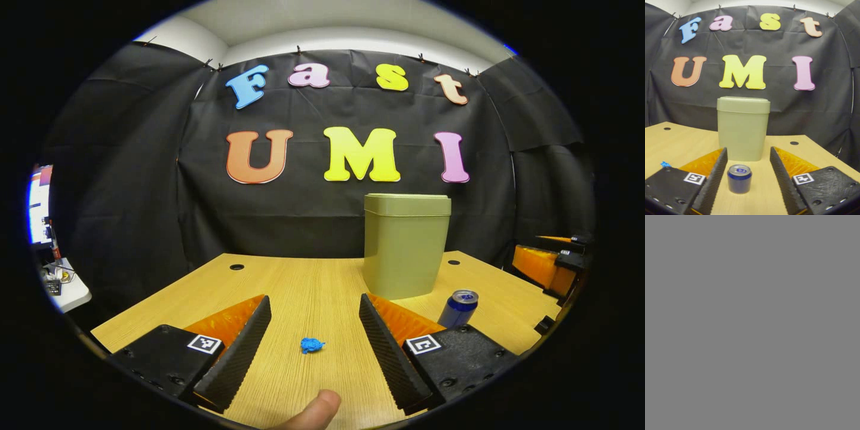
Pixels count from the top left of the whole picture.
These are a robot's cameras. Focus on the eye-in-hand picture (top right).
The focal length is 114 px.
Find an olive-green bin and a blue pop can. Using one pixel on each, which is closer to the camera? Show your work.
Olive-green bin: at (742, 128), depth ~ 41.0 cm
Blue pop can: at (739, 179), depth ~ 18.0 cm
Depths: 18.0 < 41.0
Answer: blue pop can
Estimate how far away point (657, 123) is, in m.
0.809
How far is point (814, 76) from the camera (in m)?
0.756
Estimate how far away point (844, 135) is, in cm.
69.7
